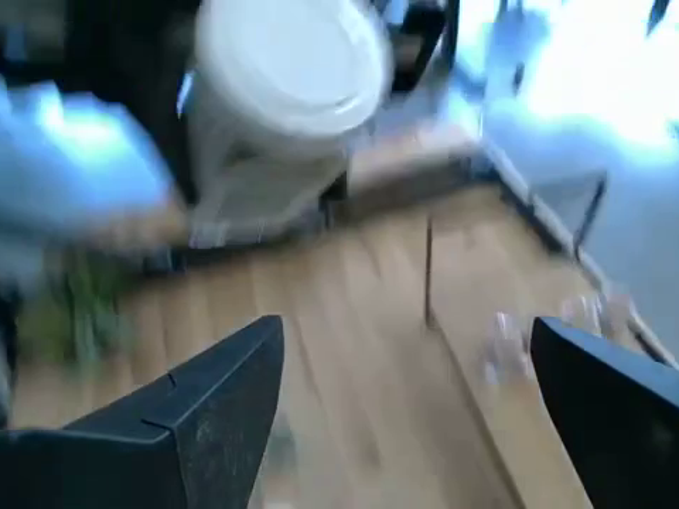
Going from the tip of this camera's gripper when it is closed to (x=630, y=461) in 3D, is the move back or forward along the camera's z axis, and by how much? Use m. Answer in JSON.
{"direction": "back", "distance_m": 0.039}

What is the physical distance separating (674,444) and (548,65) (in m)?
2.892

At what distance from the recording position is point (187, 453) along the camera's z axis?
63 millimetres

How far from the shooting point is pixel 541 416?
0.449 m

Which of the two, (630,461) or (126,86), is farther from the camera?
(126,86)

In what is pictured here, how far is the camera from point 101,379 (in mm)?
591

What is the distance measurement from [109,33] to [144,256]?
22.36 inches

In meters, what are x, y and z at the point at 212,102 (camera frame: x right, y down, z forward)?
(-0.038, -0.046, 0.139)

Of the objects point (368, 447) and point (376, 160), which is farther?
point (376, 160)

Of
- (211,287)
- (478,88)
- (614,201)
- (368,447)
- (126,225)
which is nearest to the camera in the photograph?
(368,447)

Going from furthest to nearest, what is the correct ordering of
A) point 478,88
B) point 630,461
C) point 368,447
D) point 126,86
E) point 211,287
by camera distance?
point 478,88, point 211,287, point 368,447, point 126,86, point 630,461

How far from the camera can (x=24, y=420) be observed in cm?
57.1

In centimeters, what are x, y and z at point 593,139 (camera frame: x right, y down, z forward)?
(120.1, -54.5, 207.8)

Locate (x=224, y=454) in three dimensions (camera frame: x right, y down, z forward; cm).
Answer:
(-1.8, 3.2, 7.4)

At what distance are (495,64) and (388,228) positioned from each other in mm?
2294

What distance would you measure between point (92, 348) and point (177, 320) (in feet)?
0.346

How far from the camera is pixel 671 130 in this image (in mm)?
2057

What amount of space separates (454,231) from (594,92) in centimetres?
216.8

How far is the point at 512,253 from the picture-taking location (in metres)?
0.636

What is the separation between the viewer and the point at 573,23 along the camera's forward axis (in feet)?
9.171

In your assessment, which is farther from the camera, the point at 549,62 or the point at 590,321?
the point at 549,62

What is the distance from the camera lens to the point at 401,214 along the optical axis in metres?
0.708

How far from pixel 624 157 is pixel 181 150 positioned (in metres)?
2.286

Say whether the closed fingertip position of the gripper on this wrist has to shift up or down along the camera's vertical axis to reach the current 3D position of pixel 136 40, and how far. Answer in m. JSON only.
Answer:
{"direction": "up", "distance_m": 0.092}

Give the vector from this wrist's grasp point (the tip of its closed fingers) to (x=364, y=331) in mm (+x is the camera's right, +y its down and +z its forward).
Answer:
(16, 81, 476)

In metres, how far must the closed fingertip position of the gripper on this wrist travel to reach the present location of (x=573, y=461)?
0.043

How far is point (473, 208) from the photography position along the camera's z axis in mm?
699
